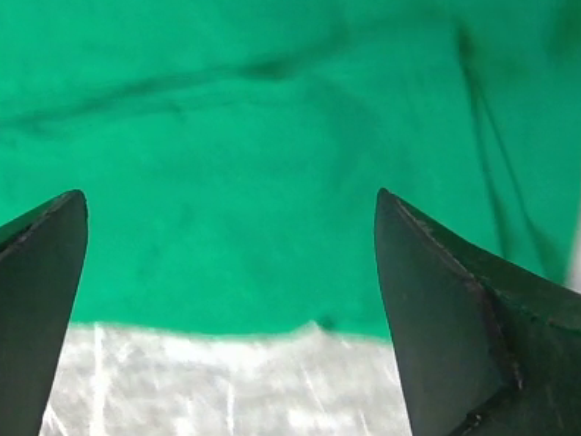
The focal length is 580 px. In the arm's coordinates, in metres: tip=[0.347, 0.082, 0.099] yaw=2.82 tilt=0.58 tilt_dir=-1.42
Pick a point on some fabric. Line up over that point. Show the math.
Fabric: at (225, 11)
Where the gripper would land: (298, 108)
Offset right in the picture ≈ -0.029 m
Offset up in the picture ≈ 0.037 m
Picture right, in the arm's axes = (cos(yaw), sin(yaw)) = (cos(2.82), sin(2.82)) = (-0.949, 0.316)
Picture up, in the arm's axes = (-sin(yaw), cos(yaw)) = (-0.316, -0.949)
Move = offset right × picture right + offset up × picture up = -0.029 × (-0.949, 0.316) + 0.037 × (-0.316, -0.949) = (0.016, -0.044) m
Target = tip + move = (0.347, 0.082) + (0.016, -0.044) = (0.363, 0.038) m
Length of the move = √(0.016² + (-0.044)²) = 0.047 m
Lined up to begin with (within 0.02 m)? 0.047 ≥ 0.02, so no
